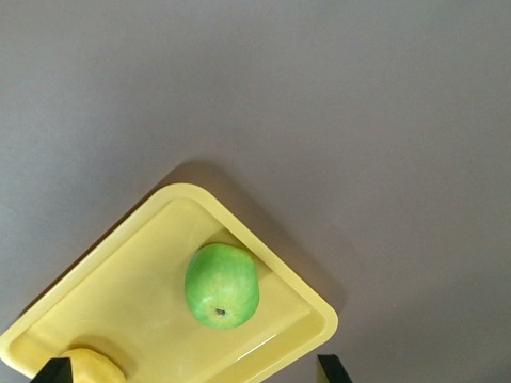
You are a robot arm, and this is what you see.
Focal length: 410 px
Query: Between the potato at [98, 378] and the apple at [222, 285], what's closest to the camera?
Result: apple
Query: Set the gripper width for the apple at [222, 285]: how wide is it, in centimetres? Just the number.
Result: 7.2
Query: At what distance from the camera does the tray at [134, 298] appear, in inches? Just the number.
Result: 18.6
